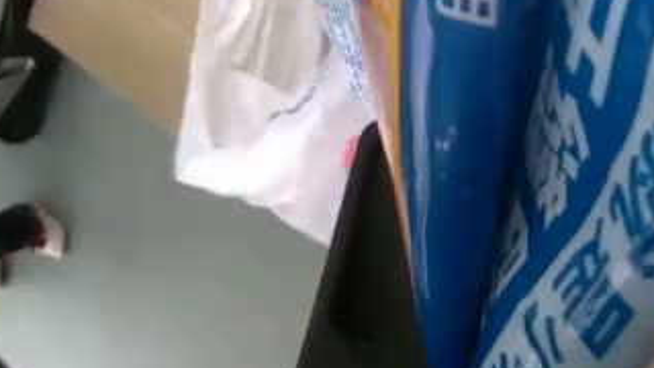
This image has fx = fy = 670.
Tell me: the spot at column 97, row 227 or the spot at column 189, row 23, which is nearer the camera? the spot at column 189, row 23
I want to know how far the spot at column 41, row 58 is from the camera. 1.91 meters
For the spot at column 236, row 129 and the spot at column 133, row 195, whose distance to the camera is larger? the spot at column 133, row 195
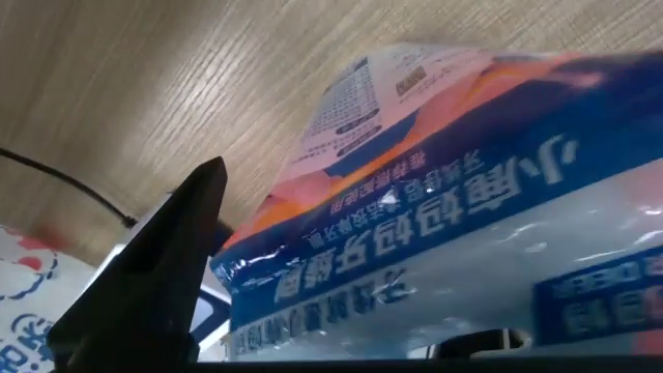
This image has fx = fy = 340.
Tell me: the spot at column 60, row 237 or the spot at column 113, row 67, which is nearer the camera? the spot at column 113, row 67
I want to know how far the spot at column 142, row 93 is from the camera. 0.23 meters
For the spot at column 78, row 201 and the spot at column 248, row 149, whose distance to the camera is larger? the spot at column 78, row 201
